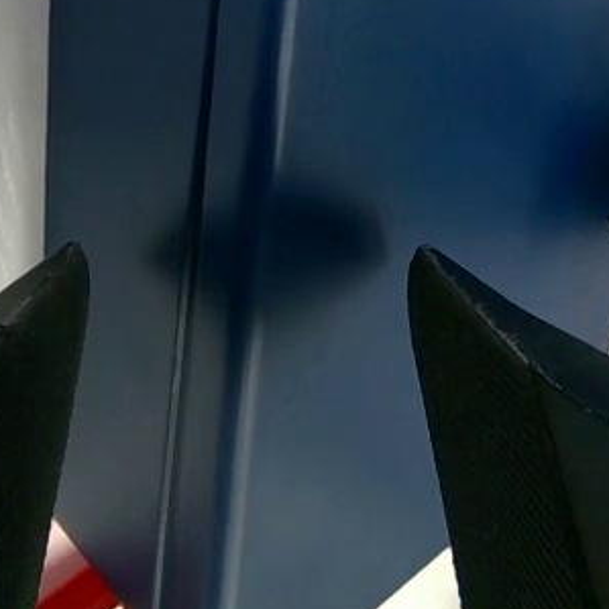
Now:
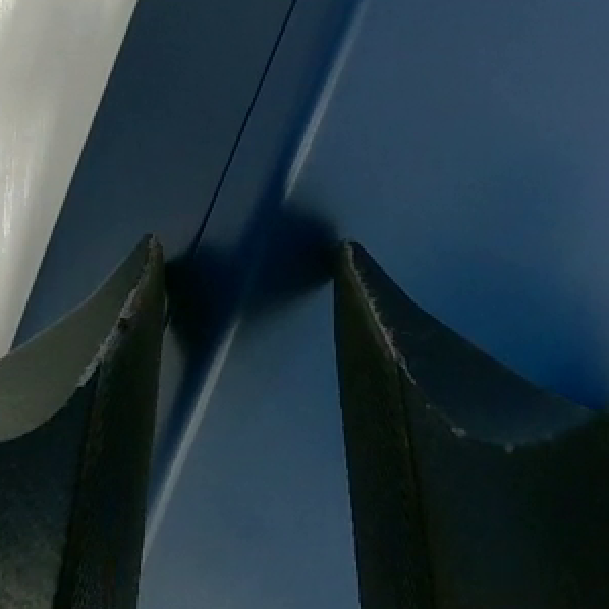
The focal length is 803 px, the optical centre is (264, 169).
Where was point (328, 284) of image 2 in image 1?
moved
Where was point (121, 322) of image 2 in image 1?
on the gripper
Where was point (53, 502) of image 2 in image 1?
on the gripper
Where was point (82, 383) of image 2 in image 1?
on the gripper
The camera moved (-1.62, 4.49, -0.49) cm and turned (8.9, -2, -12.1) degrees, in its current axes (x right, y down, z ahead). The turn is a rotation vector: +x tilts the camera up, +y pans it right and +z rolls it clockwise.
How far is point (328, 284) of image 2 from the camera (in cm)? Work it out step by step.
Match in image 1: it moved, so can't triangulate
Depth ~ 14.5 cm
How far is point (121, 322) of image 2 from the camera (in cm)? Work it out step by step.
Match in image 1: it moves with the camera, so can't triangulate
Depth ~ 10.5 cm
